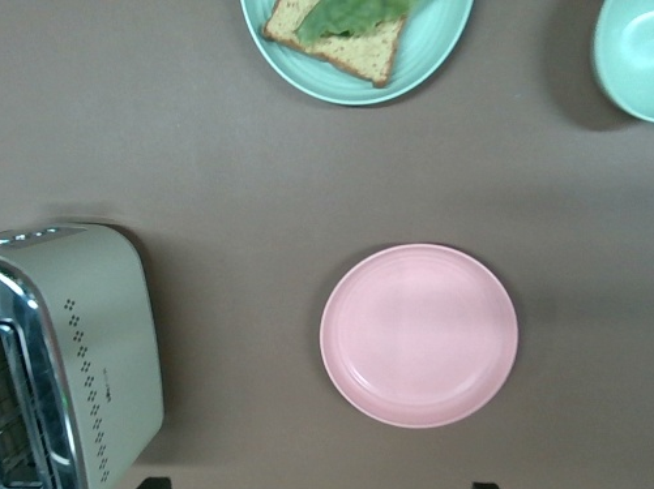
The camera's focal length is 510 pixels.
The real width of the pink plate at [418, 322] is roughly 20.0 cm.
